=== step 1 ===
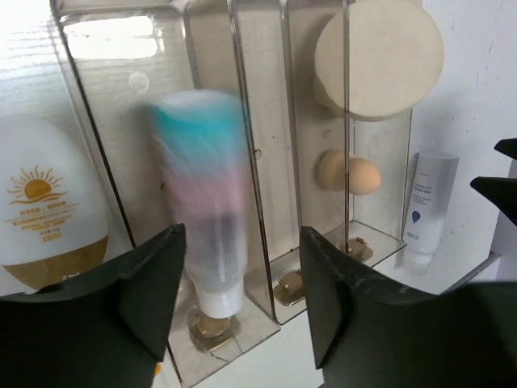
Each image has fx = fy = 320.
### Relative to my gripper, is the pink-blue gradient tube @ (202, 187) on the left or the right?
left

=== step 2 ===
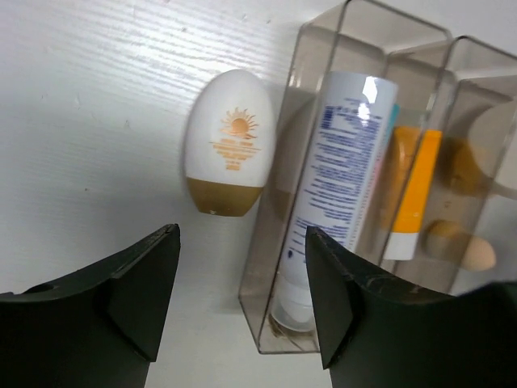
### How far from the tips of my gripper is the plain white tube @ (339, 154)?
73 millimetres

